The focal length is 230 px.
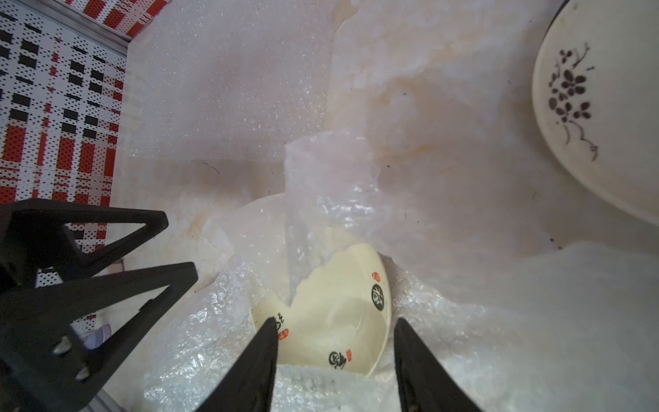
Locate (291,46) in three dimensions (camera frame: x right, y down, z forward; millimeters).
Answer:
(-47, -176, 276)

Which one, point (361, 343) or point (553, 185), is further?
point (361, 343)

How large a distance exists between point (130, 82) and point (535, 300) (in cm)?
76.8

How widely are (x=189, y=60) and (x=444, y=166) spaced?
1.465 feet

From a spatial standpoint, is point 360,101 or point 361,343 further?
point 360,101

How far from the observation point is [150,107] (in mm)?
454

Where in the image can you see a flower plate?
[605,106]

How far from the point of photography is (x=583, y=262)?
0.443ft

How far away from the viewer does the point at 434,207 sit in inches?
7.01

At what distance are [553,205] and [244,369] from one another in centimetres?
18.8

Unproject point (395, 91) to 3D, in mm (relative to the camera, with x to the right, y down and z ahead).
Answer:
(58, -93, 205)

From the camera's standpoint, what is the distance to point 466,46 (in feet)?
0.593

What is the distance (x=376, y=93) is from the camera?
21.4 centimetres

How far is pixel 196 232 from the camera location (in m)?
0.324

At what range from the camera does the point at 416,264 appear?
180 mm

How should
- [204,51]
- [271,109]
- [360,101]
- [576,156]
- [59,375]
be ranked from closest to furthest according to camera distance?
[59,375] < [576,156] < [360,101] < [271,109] < [204,51]

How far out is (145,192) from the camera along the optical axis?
1.378 feet
